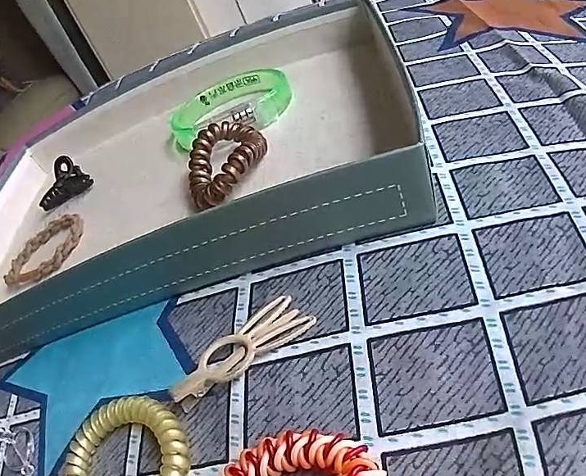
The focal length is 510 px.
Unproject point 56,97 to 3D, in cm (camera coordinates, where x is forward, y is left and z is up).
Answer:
(109.2, 56.7, 36.7)

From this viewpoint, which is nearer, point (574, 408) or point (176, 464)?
point (574, 408)

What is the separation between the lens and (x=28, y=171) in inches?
15.18

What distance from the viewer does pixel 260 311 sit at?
0.604 feet

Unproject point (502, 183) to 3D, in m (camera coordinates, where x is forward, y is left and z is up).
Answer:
(0.193, -0.083, 0.026)

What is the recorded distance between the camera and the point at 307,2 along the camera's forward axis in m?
1.28

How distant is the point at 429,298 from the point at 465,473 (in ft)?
0.20

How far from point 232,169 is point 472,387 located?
0.14 m

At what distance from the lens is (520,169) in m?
0.20

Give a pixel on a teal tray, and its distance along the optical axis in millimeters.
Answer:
(207, 247), 193 millimeters

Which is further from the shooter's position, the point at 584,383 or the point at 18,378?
the point at 18,378

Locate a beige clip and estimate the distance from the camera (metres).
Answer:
[245,346], 0.174 metres

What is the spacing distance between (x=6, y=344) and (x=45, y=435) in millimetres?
65

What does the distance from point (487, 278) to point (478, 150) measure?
0.08m

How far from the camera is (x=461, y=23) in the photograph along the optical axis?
0.33 metres

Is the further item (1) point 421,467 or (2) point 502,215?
(2) point 502,215

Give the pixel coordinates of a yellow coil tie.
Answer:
(130, 469)

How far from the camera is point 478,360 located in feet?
0.46

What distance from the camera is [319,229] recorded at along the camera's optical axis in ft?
0.62

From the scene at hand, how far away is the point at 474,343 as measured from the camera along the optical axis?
0.477 ft
